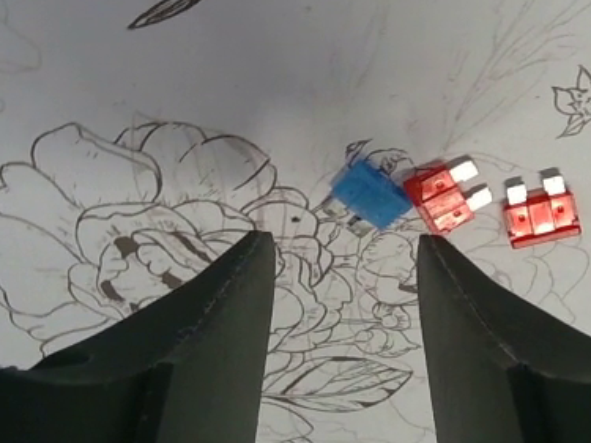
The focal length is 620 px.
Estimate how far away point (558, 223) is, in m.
0.17
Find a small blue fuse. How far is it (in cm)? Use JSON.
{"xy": [366, 193], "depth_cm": 16.3}
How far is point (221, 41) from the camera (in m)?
0.15
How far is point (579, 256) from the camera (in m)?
0.17
